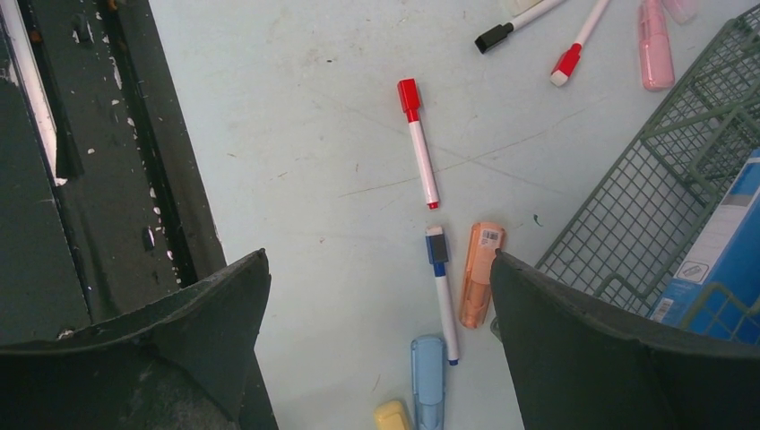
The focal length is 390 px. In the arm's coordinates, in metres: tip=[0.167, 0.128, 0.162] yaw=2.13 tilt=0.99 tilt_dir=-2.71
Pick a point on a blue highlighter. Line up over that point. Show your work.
Blue highlighter: at (428, 347)
Going straight down, the gripper lands at: (343, 253)
Gap right in the picture ≈ 0.065 m
Gap up in the picture ≈ -0.072 m
Picture right, in the arm's axes = (cos(yaw), sin(yaw)) = (cos(2.13), sin(2.13)) = (-0.531, 0.848)
Picture up, in the arm's axes = (-sin(yaw), cos(yaw)) = (-0.848, -0.531)
Move = gap right × picture right + gap up × picture up = 0.065 × (-0.531, 0.848) + (-0.072) × (-0.848, -0.531) = (0.027, 0.093) m
Target = tip + move = (0.167, 0.128) + (0.027, 0.093) = (0.194, 0.221) m
Length of the move = √(0.027² + 0.093²) = 0.097 m
Lined up already (within 0.02 m)? 0.097 ≥ 0.02, so no
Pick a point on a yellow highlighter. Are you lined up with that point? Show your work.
Yellow highlighter: at (389, 411)
Going straight down, the gripper lands at: (343, 253)
Gap right in the picture ≈ 0.034 m
Gap up in the picture ≈ -0.119 m
Picture right, in the arm's axes = (cos(yaw), sin(yaw)) = (cos(2.13), sin(2.13)) = (-0.531, 0.848)
Picture up, in the arm's axes = (-sin(yaw), cos(yaw)) = (-0.848, -0.531)
Move = gap right × picture right + gap up × picture up = 0.034 × (-0.531, 0.848) + (-0.119) × (-0.848, -0.531) = (0.083, 0.092) m
Target = tip + move = (0.167, 0.128) + (0.083, 0.092) = (0.250, 0.220) m
Length of the move = √(0.083² + 0.092²) = 0.124 m
Lined up (within 0.02 m)? 0.124 ≥ 0.02, so no
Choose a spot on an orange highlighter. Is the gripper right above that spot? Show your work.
Orange highlighter: at (487, 235)
Going straight down, the gripper lands at: (343, 253)
Gap right in the picture ≈ 0.113 m
Gap up in the picture ≈ 0.014 m
Picture right, in the arm's axes = (cos(yaw), sin(yaw)) = (cos(2.13), sin(2.13)) = (-0.531, 0.848)
Picture up, in the arm's axes = (-sin(yaw), cos(yaw)) = (-0.848, -0.531)
Move = gap right × picture right + gap up × picture up = 0.113 × (-0.531, 0.848) + 0.014 × (-0.848, -0.531) = (-0.072, 0.088) m
Target = tip + move = (0.167, 0.128) + (-0.072, 0.088) = (0.095, 0.216) m
Length of the move = √((-0.072)² + 0.088²) = 0.114 m
Lined up (within 0.02 m)? 0.114 ≥ 0.02, so no
